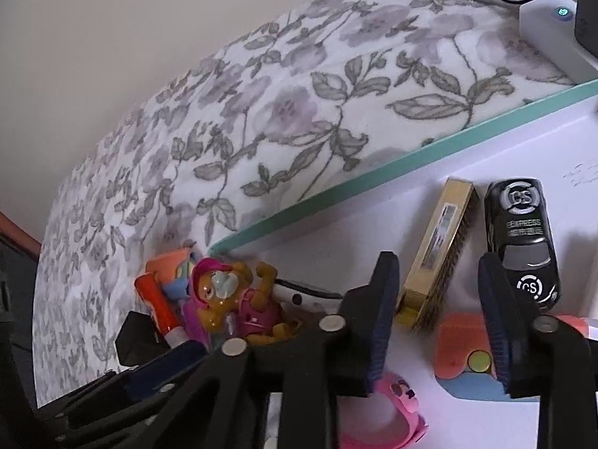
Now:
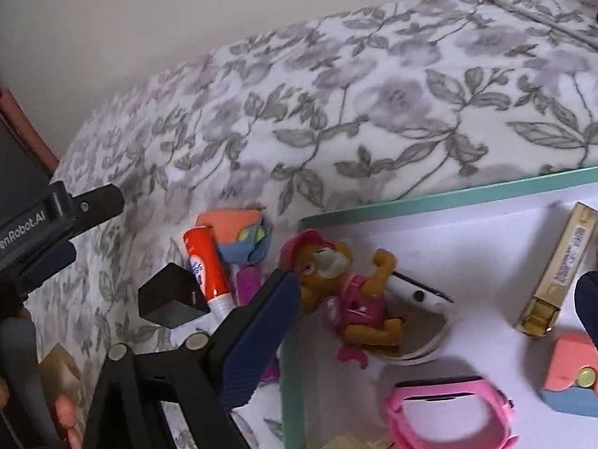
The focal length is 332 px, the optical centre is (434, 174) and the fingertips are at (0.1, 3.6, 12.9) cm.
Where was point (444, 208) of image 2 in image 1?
[324, 208]
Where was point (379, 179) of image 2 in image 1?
[277, 193]
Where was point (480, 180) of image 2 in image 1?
[361, 171]
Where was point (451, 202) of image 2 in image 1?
[328, 200]
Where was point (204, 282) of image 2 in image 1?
[158, 322]
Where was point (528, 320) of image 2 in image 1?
[399, 311]
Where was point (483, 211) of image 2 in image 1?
[363, 202]
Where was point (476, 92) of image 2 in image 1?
[357, 82]
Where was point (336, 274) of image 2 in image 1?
[230, 293]
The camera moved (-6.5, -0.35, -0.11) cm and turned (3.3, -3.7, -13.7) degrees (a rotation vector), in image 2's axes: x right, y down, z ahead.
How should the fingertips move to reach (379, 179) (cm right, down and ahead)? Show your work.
In image 1: (277, 193)
Lens distortion: too large to triangulate
Depth ≈ 23.6 cm
Right of the camera = (x − centre x) × depth ÷ focal length = (379 − 434) × 23.6 ÷ 332 = -3.9 cm
Down from the camera = (y − centre y) × depth ÷ focal length = (179 − 174) × 23.6 ÷ 332 = 0.4 cm
From the fingertips = (right, down, depth) − fingertips = (-3.9, 0.4, 23.6) − (0.1, 3.6, 12.9) = (-4.0, -3.2, 10.7) cm
Is that point where the fingertips would close? no
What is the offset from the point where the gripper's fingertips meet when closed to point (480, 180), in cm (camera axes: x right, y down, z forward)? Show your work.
In image 1: (361, 171)
Lens distortion: small
Corrected for the turn = (361, 171) rotated by (-3.3, 3.7, 13.7) degrees = (383, 175)
Parallax in x = 383 − 480 = -97 px
Pixels from centre = 383 − 434 = -51 px
Depth = (focal length × move right − pixels from centre × move ahead) ÷ parallax = (332 × (-6.5) − (-51) × (-0.11)) ÷ (-97) = (-2158 − 5.61) ÷ (-97) = -2163.61 ÷ (-97) = 22.3 cm
Right of the camera = (x − centre x) × depth ÷ focal length = (480 − 434) × 22.3 ÷ 332 = 3.1 cm
Down from the camera = (y − centre y) × depth ÷ focal length = (180 − 174) × 22.3 ÷ 332 = 0.4 cm
From the fingertips = (right, down, depth) − fingertips = (3.1, 0.4, 22.3) − (0.1, 3.6, 12.9) = (3.0, -3.2, 9.4) cm
Is that point where the fingertips would close? no
